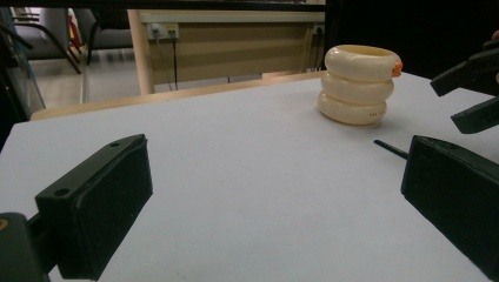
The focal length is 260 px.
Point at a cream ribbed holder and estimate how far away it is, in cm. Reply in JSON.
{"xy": [363, 67], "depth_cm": 33.0}
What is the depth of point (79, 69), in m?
2.97
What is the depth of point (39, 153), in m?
0.28
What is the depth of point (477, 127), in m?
0.24
